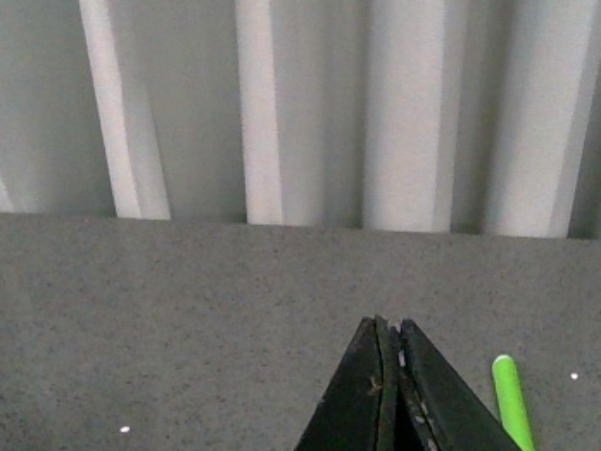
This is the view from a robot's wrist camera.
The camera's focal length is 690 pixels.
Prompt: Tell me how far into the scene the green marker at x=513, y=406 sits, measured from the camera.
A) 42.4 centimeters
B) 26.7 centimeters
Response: A

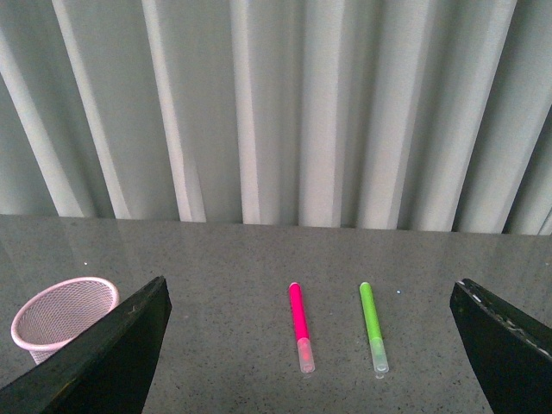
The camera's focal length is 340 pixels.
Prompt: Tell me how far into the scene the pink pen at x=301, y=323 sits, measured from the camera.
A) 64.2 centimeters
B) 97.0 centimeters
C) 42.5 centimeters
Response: C

